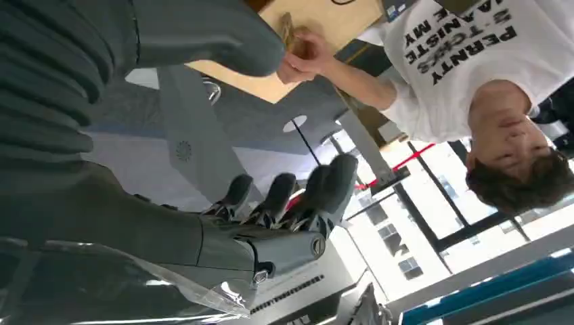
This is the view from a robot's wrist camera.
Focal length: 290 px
In this image, which is closer: the spot at pixel [179, 116] or the spot at pixel [336, 279]? Answer in JSON. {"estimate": "spot at pixel [179, 116]"}
distance from the spot at pixel [336, 279] to the spot at pixel [430, 246]? Use centimetres. Answer in JSON. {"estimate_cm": 144}
Find the distance between the spot at pixel [547, 289] and the spot at pixel [179, 116]. Use centimetres. Answer in JSON. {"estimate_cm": 391}
